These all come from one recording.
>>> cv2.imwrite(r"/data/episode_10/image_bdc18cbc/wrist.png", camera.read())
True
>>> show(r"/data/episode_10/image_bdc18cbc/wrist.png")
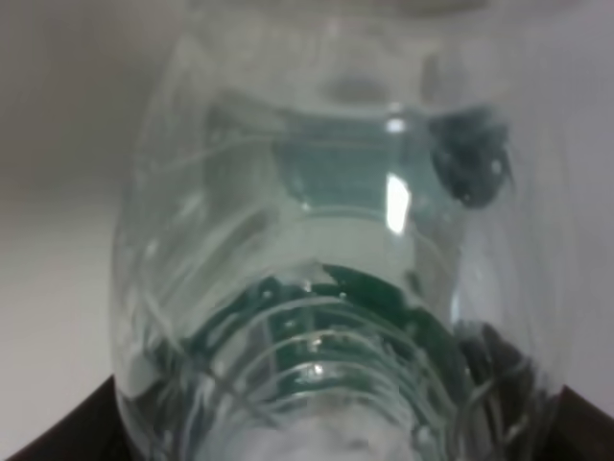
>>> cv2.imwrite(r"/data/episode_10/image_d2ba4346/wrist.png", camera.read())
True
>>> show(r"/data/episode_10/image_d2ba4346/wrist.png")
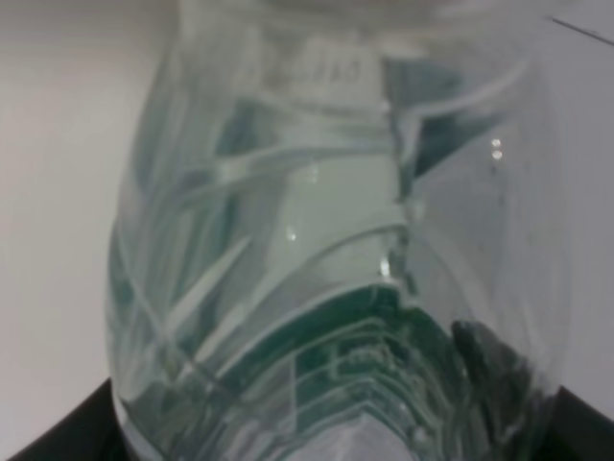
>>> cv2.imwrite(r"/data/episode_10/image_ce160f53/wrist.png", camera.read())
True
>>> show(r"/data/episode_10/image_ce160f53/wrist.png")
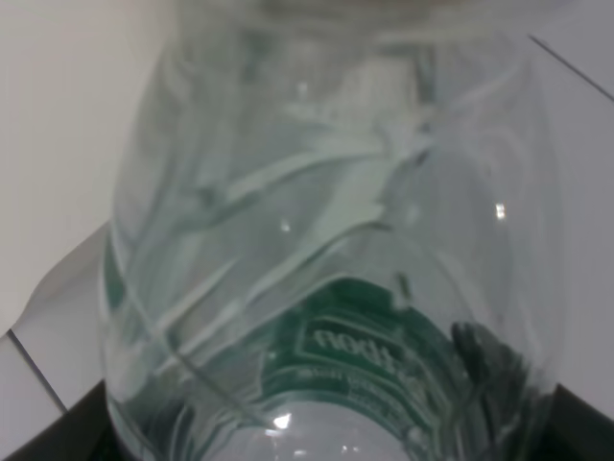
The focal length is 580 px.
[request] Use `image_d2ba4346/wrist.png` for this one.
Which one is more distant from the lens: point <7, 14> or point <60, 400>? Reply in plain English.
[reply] Point <60, 400> is the more distant one.
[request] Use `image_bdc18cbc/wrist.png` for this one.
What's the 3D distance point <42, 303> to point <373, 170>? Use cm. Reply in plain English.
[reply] Around 15.8 centimeters, point to point.
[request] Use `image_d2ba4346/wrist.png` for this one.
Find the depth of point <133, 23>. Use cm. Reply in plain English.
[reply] I'd estimate 22.2 centimeters.
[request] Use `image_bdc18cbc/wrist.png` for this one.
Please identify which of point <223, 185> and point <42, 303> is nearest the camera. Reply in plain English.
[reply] The nearer one is point <42, 303>.
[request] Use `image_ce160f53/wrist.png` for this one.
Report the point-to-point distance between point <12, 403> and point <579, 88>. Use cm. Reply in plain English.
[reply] roughly 41.5 centimeters
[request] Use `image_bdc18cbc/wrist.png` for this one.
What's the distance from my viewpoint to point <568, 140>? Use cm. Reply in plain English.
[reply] Roughly 30.1 centimeters from the viewpoint.
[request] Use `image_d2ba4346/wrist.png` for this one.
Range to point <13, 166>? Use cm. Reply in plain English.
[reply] That's 20.7 centimeters.
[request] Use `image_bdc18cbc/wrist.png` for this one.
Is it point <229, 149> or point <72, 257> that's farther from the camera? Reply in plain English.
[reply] Point <229, 149> is the more distant one.
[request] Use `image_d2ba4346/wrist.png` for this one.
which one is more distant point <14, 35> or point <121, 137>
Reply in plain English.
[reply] Point <121, 137> is further away.
